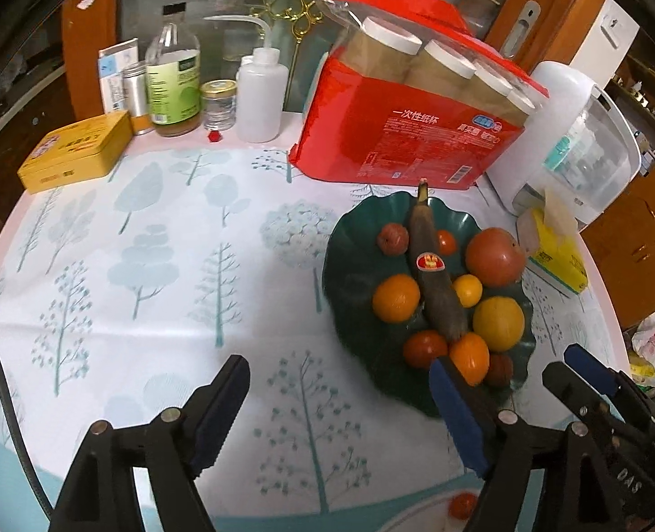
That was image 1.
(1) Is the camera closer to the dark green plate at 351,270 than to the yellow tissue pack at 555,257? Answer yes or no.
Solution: Yes.
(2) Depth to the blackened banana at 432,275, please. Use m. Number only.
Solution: 0.226
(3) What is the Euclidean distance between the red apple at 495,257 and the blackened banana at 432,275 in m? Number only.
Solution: 0.084
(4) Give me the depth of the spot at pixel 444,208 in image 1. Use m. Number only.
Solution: 0.309
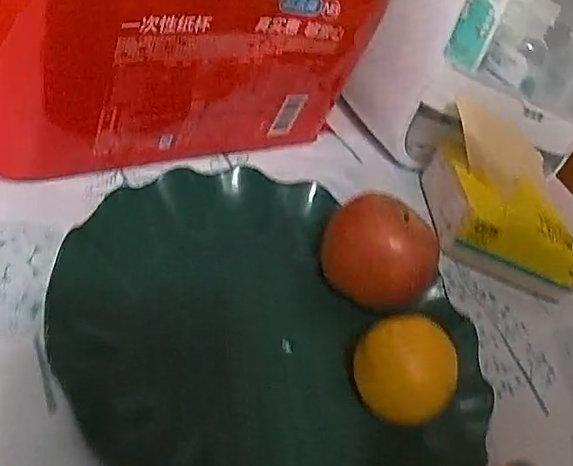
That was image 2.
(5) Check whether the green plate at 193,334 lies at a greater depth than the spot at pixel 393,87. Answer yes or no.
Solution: No.
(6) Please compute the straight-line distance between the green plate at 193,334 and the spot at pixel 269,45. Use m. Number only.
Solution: 0.193
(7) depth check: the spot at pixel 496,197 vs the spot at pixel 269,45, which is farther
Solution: spot at pixel 496,197
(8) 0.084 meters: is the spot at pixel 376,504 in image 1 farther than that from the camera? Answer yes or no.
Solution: Yes.
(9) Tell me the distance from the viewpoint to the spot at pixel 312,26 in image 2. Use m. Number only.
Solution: 0.341
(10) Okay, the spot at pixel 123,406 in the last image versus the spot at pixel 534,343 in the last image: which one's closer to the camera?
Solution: spot at pixel 123,406 in the last image
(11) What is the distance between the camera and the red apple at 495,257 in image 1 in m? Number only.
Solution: 0.246
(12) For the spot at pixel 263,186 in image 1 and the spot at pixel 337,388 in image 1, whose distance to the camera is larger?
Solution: spot at pixel 263,186 in image 1
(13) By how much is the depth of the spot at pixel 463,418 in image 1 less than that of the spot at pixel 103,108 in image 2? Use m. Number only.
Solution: 0.224
